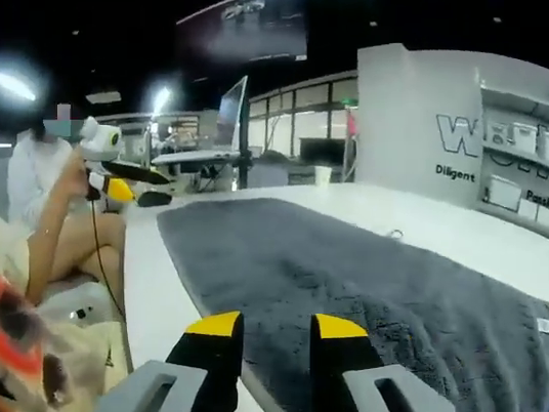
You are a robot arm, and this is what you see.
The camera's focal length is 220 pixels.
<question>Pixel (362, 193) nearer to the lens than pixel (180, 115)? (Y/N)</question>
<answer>Y</answer>
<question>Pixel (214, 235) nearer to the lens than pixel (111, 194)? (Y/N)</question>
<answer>N</answer>
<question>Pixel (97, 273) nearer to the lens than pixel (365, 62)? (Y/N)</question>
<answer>Y</answer>
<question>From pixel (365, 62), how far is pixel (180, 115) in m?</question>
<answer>4.496</answer>
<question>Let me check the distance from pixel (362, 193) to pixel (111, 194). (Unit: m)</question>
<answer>0.823</answer>
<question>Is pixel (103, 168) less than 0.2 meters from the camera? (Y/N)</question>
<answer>N</answer>
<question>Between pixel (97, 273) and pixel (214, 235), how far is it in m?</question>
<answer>0.535</answer>
